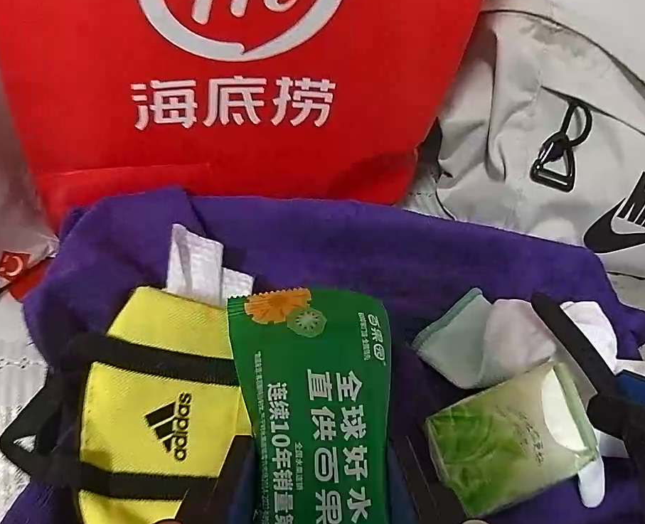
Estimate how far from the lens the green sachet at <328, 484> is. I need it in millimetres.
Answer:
In camera coordinates, the green sachet at <328, 484> has a depth of 104 millimetres.
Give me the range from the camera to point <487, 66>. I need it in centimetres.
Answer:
The distance from the camera to point <487, 66> is 25.7 centimetres.
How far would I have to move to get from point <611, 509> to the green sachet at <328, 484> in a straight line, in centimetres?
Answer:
Point <611, 509> and the green sachet at <328, 484> sit about 19.6 centimetres from each other.
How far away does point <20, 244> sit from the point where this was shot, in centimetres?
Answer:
In camera coordinates, point <20, 244> has a depth of 22.1 centimetres.
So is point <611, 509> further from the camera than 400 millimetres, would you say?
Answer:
no
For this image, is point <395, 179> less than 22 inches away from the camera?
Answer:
yes
